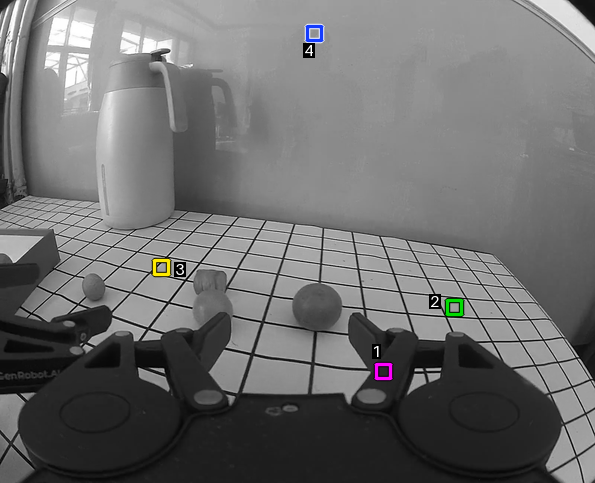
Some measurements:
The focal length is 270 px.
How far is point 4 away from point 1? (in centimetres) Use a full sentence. Measured point to point, point 4 and point 1 are 48.0 cm apart.
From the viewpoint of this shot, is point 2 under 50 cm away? Yes.
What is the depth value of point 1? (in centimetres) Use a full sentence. From the viewpoint of this photo, point 1 is 6.8 cm away.
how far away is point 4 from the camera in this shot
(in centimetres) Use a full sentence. In camera coordinates, point 4 has a depth of 34.9 cm.
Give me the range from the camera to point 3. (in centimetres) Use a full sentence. Measured from the camera, point 3 is 30.5 cm away.
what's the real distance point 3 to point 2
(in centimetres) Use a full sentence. Point 2 lies at a distance from point 3 of about 34.7 cm.
